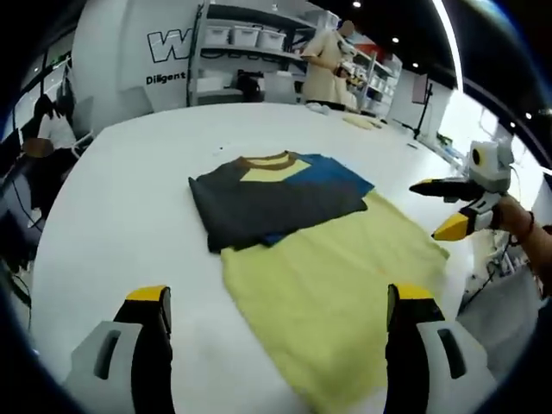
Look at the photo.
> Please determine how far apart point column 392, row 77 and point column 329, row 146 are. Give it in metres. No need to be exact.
4.66 m
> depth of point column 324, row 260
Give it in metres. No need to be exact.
0.22 m
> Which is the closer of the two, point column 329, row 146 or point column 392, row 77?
point column 329, row 146
